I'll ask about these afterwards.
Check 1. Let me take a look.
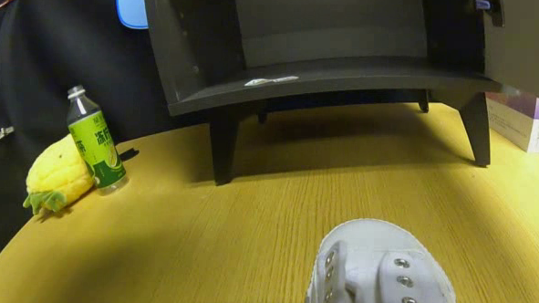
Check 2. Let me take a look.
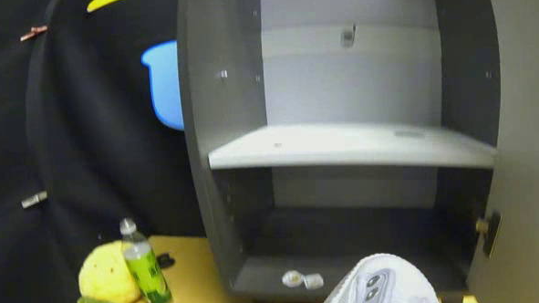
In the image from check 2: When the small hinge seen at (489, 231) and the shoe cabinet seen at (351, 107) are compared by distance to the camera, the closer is the small hinge.
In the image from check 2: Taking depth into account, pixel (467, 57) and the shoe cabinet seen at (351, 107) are twenty-six centimetres apart.
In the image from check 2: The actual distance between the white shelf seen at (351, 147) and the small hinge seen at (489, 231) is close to twenty centimetres.
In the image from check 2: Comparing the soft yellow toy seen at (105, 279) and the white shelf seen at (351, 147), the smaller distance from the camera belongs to the white shelf.
